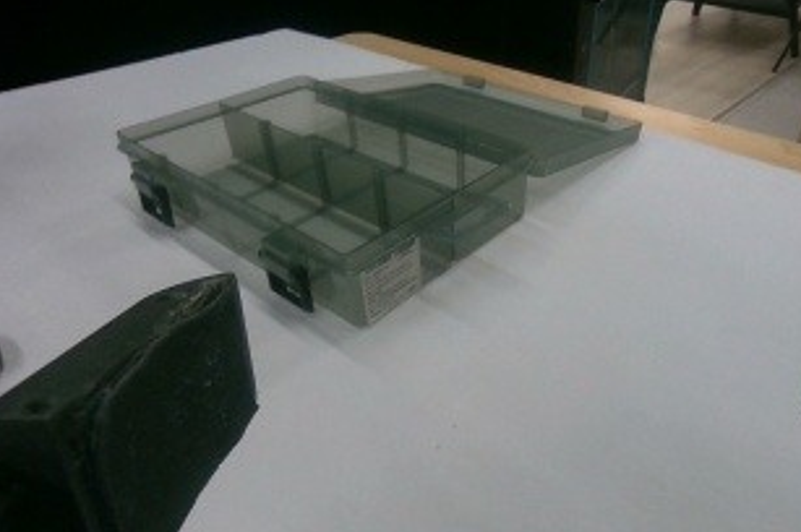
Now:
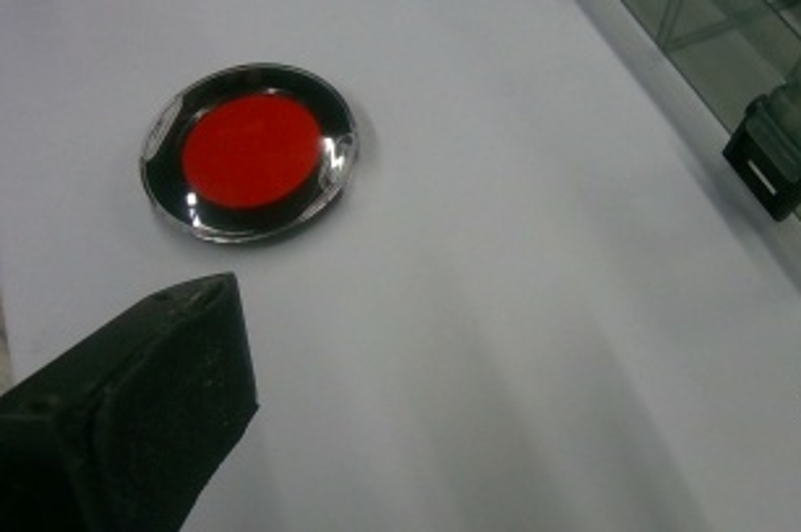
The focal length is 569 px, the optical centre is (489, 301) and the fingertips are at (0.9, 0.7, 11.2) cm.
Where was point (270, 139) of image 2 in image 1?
out of view
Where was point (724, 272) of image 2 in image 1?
[281, 349]
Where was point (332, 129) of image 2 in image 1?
out of view
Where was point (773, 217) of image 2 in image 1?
[307, 312]
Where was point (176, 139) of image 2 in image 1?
out of view
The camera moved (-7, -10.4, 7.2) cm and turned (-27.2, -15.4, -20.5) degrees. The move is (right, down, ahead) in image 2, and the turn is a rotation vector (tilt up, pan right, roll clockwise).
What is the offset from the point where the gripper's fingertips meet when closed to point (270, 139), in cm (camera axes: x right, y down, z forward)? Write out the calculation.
Match in image 1: out of view, so can't triangulate
Estimated depth ≈ 16.5 cm
Right of the camera = (x - centre x) * depth / focal length = (270 - 489) * 16.5 / 569 = -6.4 cm
Down from the camera = (y - centre y) * depth / focal length = (139 - 301) * 16.5 / 569 = -4.7 cm
Offset = (right, down, depth) - fingertips = (-6.4, -4.7, 16.5) - (0.9, 0.7, 11.2) = (-7.3, -5.4, 5.3) cm
Between the fingers? no
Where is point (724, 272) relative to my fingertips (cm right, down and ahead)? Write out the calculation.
Match in image 1: (281, 349)
Lens distortion: small
With the camera's turn undone = (281, 349) rotated by (27.2, 15.4, 20.5) degrees = (477, 22)
Shift in y = 22 - 272 = -250 px
Pixels from centre = 22 - 301 = -279 px
Depth = (focal length * move down - pixels from centre * move ahead) / shift = (569 * (-10.4) - (-279) * 7.2) / (-250) = (-5917.6 - (-2008.8)) / (-250) = -3908.8 / (-250) = 15.6 cm
Right of the camera = (x - centre x) * depth / focal length = (724 - 489) * 15.6 / 569 = 6.4 cm
Down from the camera = (y - centre y) * depth / focal length = (272 - 301) * 15.6 / 569 = -0.8 cm
Offset = (right, down, depth) - fingertips = (6.4, -0.8, 15.6) - (0.9, 0.7, 11.2) = (5.5, -1.5, 4.4) cm
Between the fingers? no
